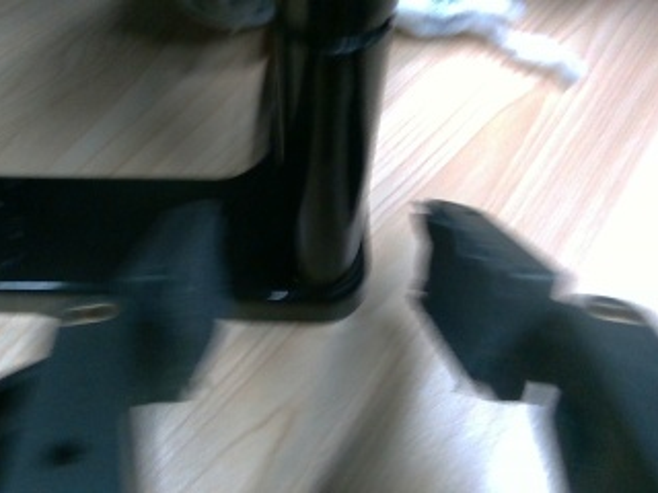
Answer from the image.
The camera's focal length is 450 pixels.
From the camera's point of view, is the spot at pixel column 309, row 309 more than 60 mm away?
Yes
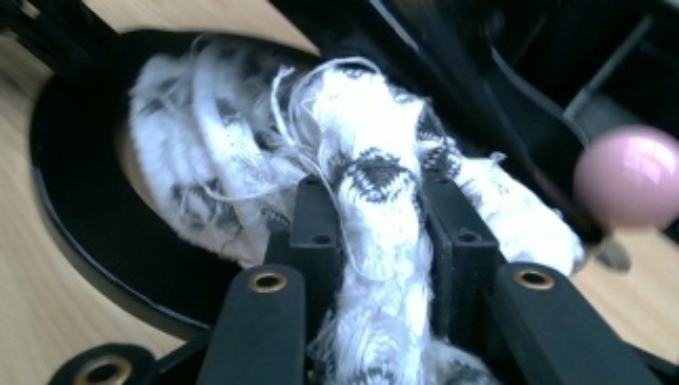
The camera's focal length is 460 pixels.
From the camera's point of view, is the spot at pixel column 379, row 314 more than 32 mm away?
Yes
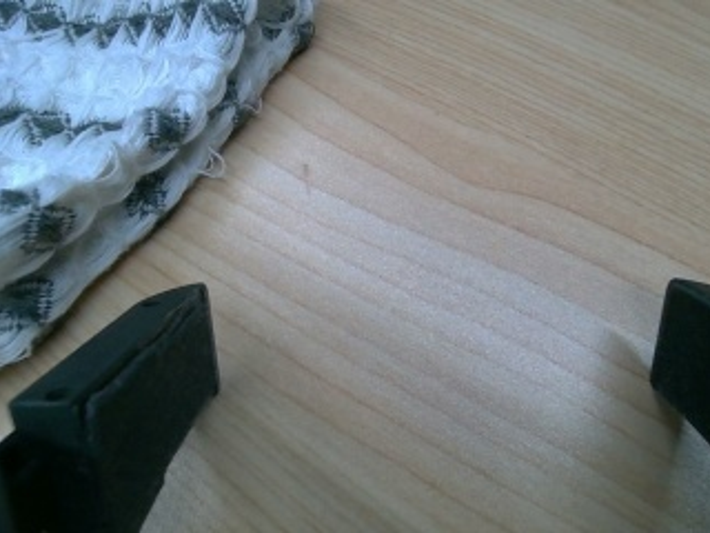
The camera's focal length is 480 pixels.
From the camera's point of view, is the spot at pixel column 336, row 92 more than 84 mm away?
Yes
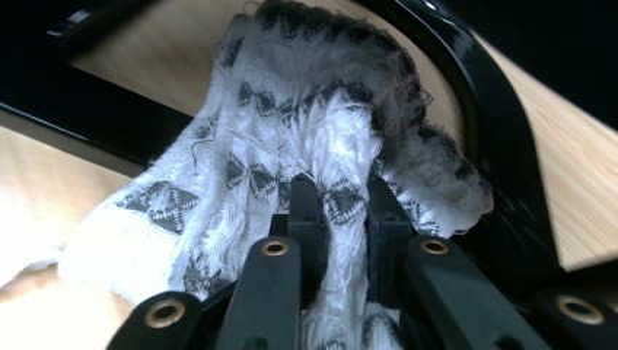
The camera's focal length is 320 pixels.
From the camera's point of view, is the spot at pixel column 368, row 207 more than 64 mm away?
Yes
